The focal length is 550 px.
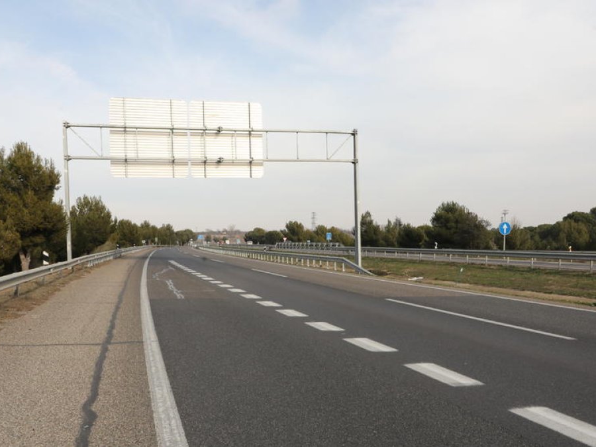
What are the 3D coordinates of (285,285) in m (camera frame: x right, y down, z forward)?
(-0.48, 2.28, 20.32)

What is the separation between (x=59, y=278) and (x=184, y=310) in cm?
1288

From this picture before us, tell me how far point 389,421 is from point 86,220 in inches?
3152

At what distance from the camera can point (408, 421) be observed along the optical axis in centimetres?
458

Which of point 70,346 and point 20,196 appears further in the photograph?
point 20,196

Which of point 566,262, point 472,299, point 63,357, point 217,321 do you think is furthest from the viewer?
point 566,262

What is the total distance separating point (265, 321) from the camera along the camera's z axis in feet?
35.4

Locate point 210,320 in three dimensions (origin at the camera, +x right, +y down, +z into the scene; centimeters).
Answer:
(-174, 195, 1100)

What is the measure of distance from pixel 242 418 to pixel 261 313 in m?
7.32

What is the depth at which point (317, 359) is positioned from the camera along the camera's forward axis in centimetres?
718

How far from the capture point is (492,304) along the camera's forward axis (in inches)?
527

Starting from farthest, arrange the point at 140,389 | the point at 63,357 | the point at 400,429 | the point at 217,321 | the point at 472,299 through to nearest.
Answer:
the point at 472,299 > the point at 217,321 > the point at 63,357 > the point at 140,389 > the point at 400,429

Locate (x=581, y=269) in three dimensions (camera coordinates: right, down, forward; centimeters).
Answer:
(1404, 227, 2702)

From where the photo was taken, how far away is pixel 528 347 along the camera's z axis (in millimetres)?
7839

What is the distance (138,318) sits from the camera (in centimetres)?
1149

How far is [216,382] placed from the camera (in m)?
5.99

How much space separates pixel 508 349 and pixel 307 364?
295 cm

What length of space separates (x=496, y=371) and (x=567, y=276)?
20993 mm

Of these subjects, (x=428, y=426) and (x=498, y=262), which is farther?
(x=498, y=262)

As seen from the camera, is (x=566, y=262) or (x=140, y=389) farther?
(x=566, y=262)

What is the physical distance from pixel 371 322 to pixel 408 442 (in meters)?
6.39

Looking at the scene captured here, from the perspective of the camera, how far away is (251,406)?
16.6 feet

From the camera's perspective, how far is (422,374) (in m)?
6.22
